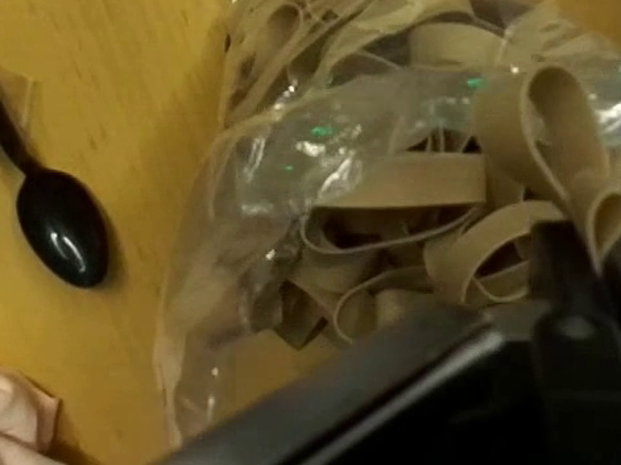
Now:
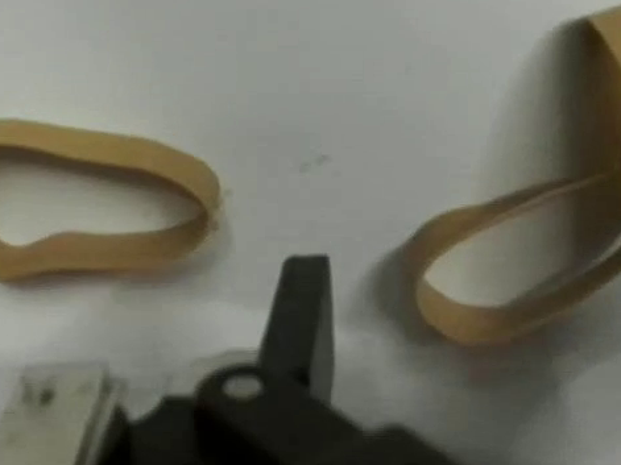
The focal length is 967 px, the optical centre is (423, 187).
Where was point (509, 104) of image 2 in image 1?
out of view
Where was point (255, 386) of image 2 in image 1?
on the gripper
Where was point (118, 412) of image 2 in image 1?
on the gripper
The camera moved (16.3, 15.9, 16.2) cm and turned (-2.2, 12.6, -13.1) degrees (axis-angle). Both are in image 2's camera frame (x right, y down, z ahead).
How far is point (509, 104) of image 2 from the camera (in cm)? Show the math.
In image 1: out of view, so can't triangulate
Estimated depth ≈ 18.7 cm
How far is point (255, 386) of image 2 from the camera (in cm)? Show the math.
In image 1: it moves with the camera, so can't triangulate
Estimated depth ≈ 11.4 cm
